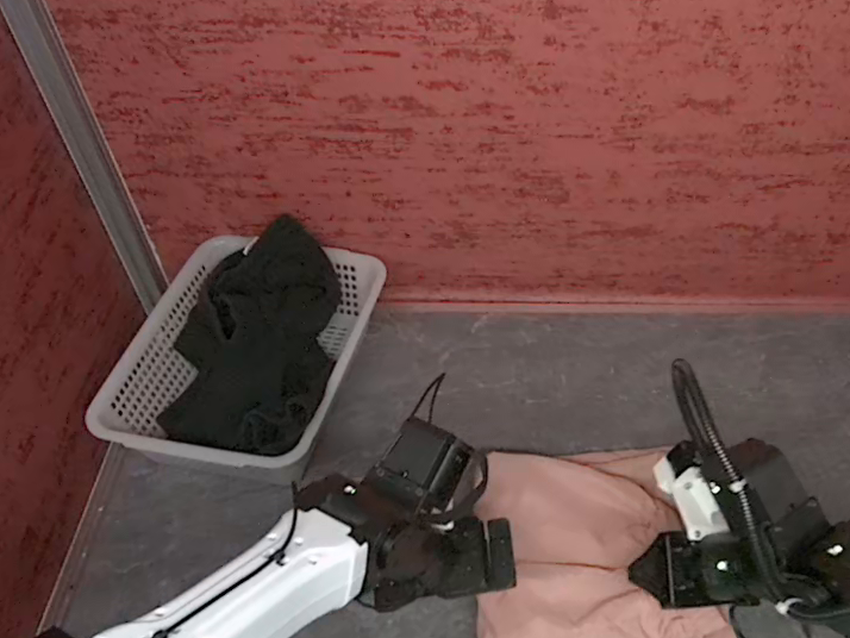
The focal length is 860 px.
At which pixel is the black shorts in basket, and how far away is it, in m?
(276, 293), 1.130 m
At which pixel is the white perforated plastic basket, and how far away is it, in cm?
(357, 276), 116.7 cm
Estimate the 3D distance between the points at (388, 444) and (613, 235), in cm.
41.1
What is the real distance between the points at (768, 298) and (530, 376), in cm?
38.3
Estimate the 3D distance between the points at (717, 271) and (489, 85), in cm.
42.6
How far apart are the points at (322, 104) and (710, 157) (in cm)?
47.3
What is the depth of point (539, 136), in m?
1.04
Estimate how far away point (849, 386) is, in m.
1.16
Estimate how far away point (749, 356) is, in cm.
118.7
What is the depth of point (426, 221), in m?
1.15
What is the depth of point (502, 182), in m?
1.10
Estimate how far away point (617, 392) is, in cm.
115.2
